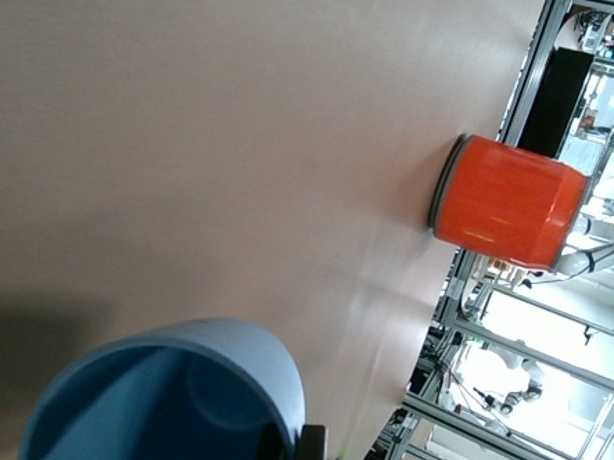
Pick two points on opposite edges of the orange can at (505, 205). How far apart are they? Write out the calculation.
Real size ≈ 16.5 cm
Edge pixels: (490, 255), (523, 152)
Apparent size = √((523 - 490)² + (255 - 152)²) = 108 px
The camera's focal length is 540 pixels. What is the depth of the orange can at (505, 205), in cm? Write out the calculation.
Depth = focal length · real size / apparent size = 540 · 16.5 / 108 = 82.5 cm
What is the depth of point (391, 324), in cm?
92.9
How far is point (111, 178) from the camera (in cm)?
21.7
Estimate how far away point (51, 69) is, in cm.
17.5
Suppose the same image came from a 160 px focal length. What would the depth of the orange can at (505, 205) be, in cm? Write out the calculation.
Depth = focal length · real size / apparent size = 160 · 16.5 / 108 = 24.4 cm
